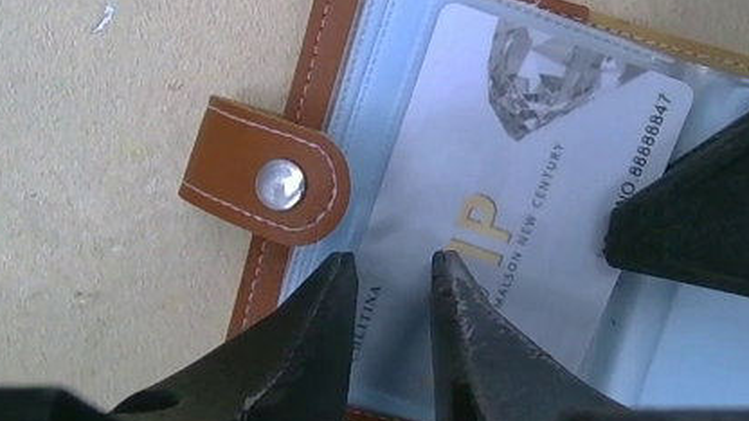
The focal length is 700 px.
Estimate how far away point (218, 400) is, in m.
0.072
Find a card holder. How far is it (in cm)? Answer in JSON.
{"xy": [371, 22], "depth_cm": 15.0}
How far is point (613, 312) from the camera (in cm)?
15.6
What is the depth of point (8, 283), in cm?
15.0
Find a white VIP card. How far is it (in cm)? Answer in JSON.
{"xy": [532, 130], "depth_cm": 14.9}
